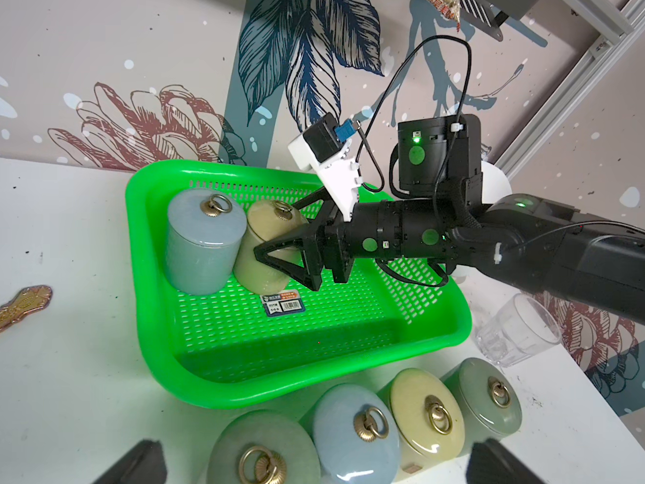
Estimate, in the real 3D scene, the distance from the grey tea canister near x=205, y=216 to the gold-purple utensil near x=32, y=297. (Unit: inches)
6.9 in
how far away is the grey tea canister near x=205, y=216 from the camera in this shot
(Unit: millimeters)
335 mm
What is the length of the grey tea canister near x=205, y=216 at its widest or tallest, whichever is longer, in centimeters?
11.1 cm
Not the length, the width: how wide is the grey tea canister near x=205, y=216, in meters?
0.073 m
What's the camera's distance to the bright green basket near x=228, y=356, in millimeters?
353 mm
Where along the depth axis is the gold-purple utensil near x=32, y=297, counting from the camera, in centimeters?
31.2 cm
